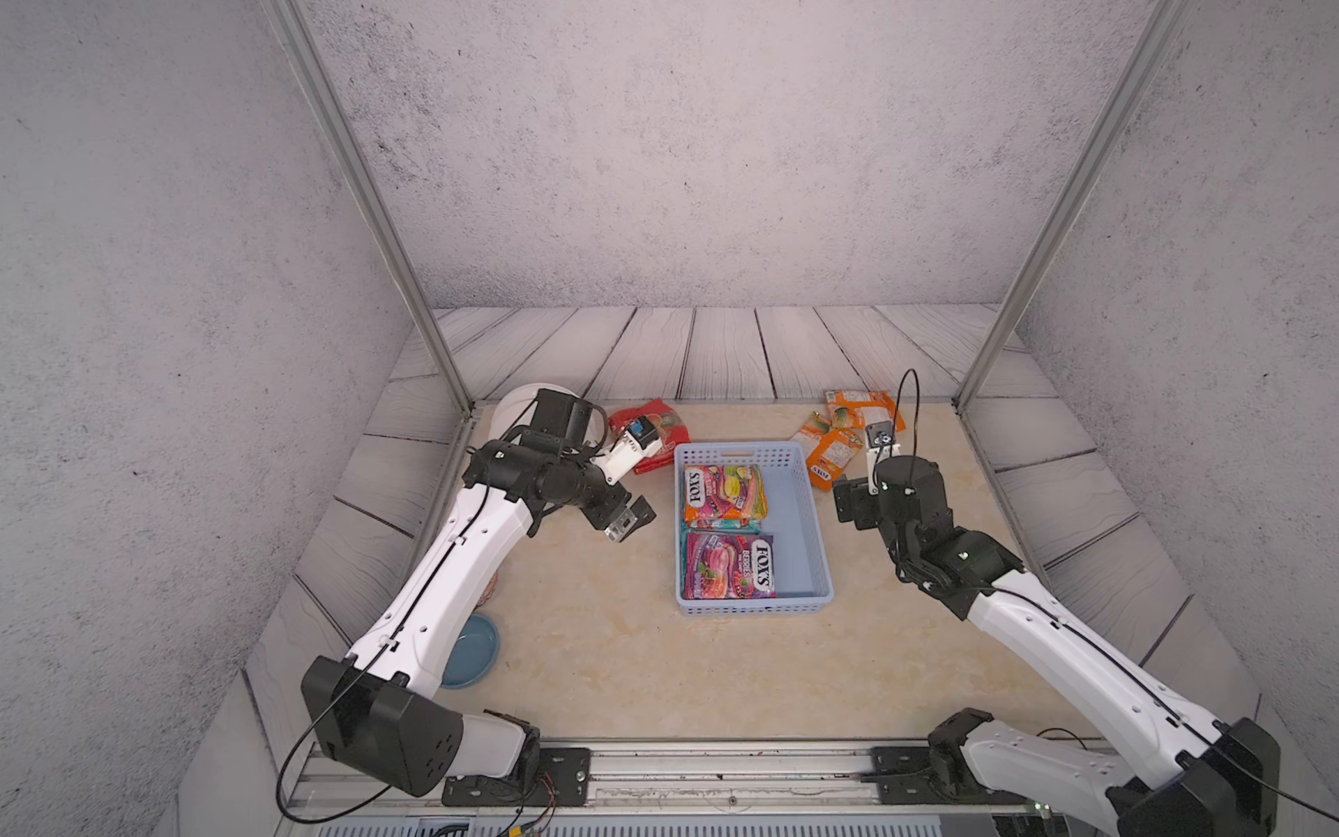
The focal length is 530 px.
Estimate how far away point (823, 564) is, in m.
0.88
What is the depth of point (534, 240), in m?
0.97
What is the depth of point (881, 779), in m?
0.74
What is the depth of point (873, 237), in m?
0.97
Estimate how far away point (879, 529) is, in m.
0.65
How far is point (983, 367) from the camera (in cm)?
116.1
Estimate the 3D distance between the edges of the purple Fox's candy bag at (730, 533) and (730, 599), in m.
0.11
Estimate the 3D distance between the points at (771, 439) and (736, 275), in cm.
36.8
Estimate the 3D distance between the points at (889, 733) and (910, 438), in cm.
60.7
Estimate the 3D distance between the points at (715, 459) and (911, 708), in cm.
53.6
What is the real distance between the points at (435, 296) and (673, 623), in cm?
78.5
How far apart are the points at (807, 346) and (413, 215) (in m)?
0.80
